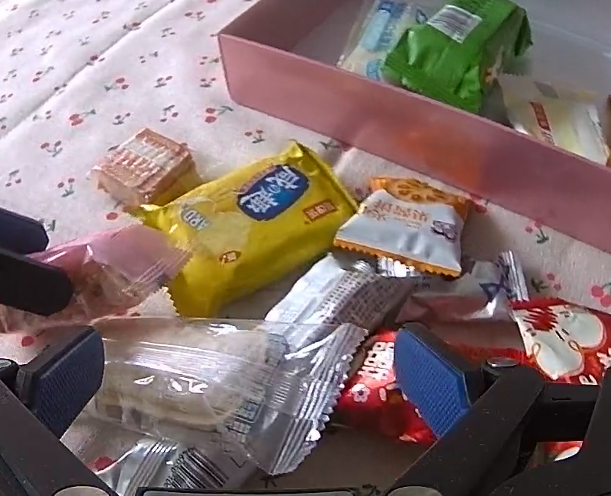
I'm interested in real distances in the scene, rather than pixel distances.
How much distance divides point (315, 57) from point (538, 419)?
292mm

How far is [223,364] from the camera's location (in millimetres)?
166

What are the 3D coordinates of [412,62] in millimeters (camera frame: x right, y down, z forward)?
(56, -94, 277)

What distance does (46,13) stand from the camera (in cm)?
41.5

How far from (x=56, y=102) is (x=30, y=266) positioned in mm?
204

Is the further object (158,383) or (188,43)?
(188,43)

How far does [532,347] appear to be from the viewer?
0.191 meters

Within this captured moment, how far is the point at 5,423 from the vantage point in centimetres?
6.9

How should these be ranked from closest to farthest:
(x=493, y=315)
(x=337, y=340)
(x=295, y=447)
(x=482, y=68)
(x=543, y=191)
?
(x=295, y=447)
(x=337, y=340)
(x=493, y=315)
(x=543, y=191)
(x=482, y=68)

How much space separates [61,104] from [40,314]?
0.200 m

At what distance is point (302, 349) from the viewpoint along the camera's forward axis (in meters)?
0.186

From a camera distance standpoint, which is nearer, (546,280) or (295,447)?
(295,447)

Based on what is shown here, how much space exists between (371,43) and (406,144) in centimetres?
7.8

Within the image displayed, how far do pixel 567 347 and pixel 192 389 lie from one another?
0.426ft

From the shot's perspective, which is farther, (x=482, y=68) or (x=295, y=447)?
(x=482, y=68)

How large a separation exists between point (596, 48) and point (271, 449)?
1.116 ft

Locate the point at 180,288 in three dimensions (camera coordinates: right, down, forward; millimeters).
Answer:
(-48, 16, 216)

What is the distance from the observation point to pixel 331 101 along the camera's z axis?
27.2cm

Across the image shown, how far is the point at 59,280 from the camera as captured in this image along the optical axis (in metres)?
0.173

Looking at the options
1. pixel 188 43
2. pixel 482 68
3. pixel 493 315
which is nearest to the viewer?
pixel 493 315

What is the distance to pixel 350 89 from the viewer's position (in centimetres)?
25.9

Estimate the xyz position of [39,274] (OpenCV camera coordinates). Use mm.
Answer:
(-85, 10, 169)

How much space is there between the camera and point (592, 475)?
0.061 metres
